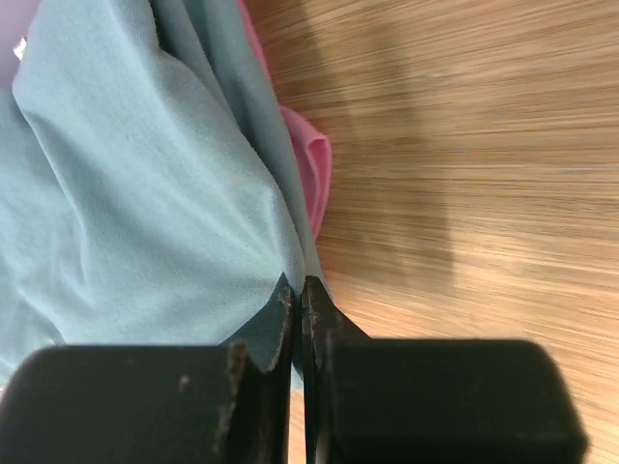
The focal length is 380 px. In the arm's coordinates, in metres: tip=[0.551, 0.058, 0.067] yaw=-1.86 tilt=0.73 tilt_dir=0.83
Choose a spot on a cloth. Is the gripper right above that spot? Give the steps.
Cloth: at (156, 222)
Going straight down, the gripper lands at: (366, 228)
Offset right in the picture ≈ -0.096 m
Offset up in the picture ≈ -0.009 m
Picture right, in the arm's axes = (cos(yaw), sin(yaw)) = (cos(-1.86), sin(-1.86)) = (-0.285, -0.958)
Picture up, in the arm's axes = (-sin(yaw), cos(yaw)) = (0.958, -0.285)
Move = offset right × picture right + offset up × picture up = -0.096 × (-0.285, -0.958) + (-0.009) × (0.958, -0.285) = (0.019, 0.095) m
New position = tip + move = (0.551, 0.058) + (0.019, 0.095) = (0.570, 0.153) m
Length of the move = √(0.019² + 0.095²) = 0.097 m
Lined up (within 0.02 m)? 0.097 ≥ 0.02, so no
